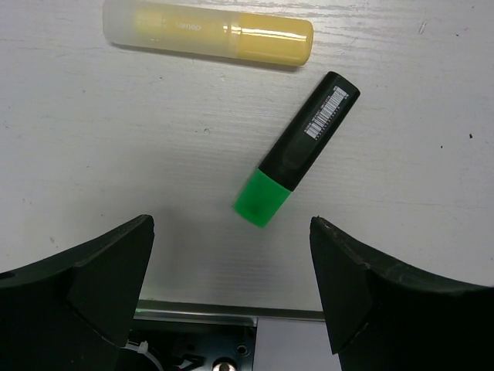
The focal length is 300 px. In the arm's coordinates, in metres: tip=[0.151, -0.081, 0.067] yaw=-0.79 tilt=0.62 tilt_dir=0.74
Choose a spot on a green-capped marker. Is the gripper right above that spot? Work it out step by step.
Green-capped marker: pixel (301, 148)
Going straight down, the gripper lands at: (231, 190)
Gap right in the picture ≈ 0.043 m
Gap up in the picture ≈ 0.031 m
Picture right, in the arm's axes = (cos(yaw), sin(yaw)) = (cos(-0.79), sin(-0.79)) = (0.704, -0.710)
Picture up, in the arm's axes = (-sin(yaw), cos(yaw)) = (0.710, 0.704)
Move = gap right × picture right + gap up × picture up = 0.043 × (0.704, -0.710) + 0.031 × (0.710, 0.704) = (0.052, -0.009) m
Target = tip + move = (0.151, -0.081) + (0.052, -0.009) = (0.203, -0.090) m
Length of the move = √(0.052² + (-0.009)²) = 0.053 m
Lined up (within 0.02 m)? 0.053 ≥ 0.02, so no
